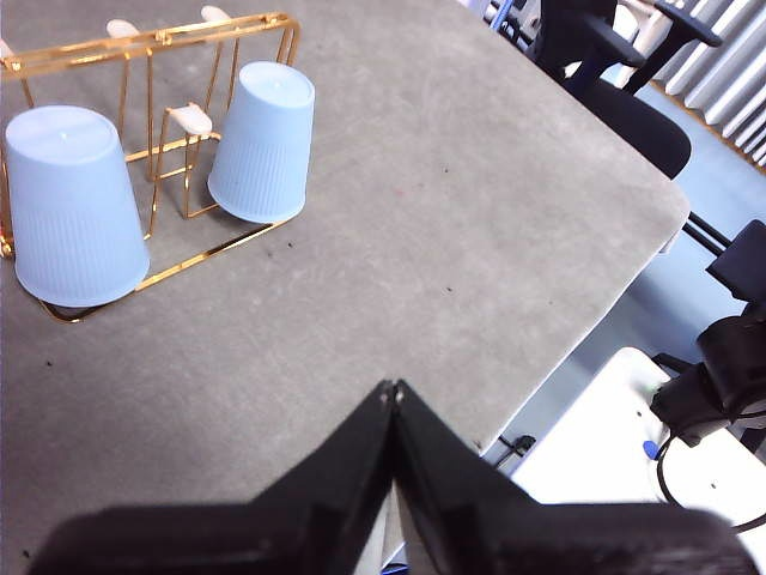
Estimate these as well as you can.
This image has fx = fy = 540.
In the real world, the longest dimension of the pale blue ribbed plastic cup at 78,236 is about 12.8cm.
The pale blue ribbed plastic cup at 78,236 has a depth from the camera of 33.5cm.
